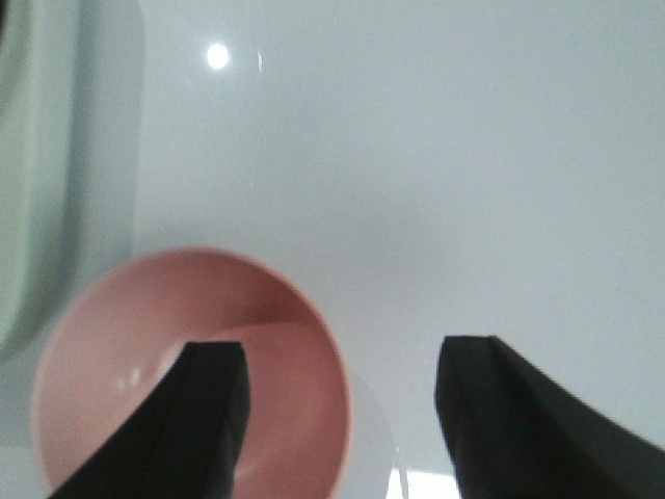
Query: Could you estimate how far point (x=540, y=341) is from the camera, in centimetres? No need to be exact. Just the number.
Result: 26
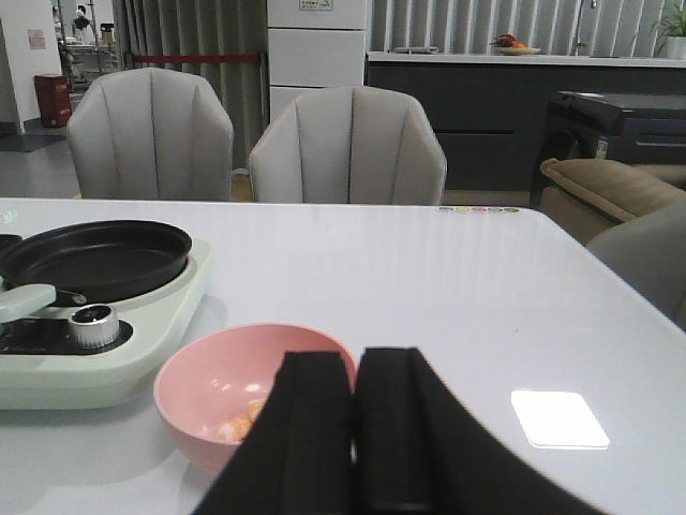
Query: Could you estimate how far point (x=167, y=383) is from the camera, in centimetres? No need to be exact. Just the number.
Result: 35
